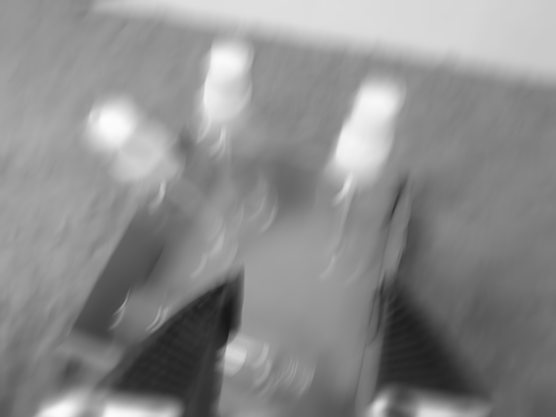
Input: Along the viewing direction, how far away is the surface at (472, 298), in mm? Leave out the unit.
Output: 260
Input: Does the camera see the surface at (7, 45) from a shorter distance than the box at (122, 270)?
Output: no
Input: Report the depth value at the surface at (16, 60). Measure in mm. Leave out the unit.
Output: 416
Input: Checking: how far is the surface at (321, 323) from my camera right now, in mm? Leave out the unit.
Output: 255
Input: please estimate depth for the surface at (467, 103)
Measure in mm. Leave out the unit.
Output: 347
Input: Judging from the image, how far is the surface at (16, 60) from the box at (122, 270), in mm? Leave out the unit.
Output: 314
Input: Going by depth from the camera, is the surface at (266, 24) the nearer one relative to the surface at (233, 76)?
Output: no
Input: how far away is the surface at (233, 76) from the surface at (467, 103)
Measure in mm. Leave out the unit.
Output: 260
